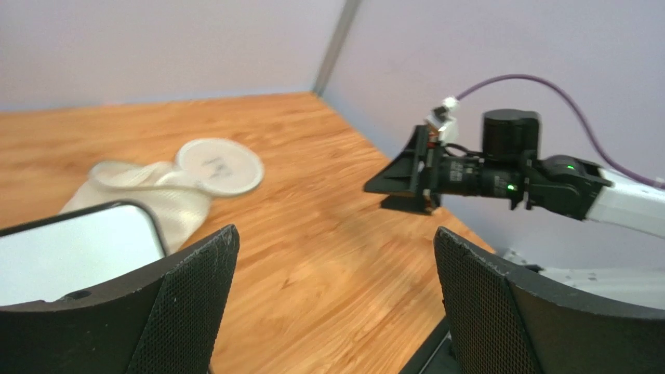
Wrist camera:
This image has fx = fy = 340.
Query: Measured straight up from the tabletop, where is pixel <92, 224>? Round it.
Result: about 0.19 metres
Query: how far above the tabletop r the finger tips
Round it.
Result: about 0.34 metres
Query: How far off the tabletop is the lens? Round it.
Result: about 0.44 metres
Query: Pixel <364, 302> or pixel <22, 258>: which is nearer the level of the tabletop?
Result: pixel <364, 302>
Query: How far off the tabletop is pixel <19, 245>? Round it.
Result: about 0.20 metres
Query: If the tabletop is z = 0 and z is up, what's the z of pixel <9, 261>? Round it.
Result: about 0.19 metres
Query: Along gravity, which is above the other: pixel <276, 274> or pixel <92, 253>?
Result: pixel <92, 253>
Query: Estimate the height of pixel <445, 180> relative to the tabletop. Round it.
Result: about 0.23 metres
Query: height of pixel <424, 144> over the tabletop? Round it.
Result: about 0.26 metres
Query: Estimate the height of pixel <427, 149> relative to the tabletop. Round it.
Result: about 0.25 metres
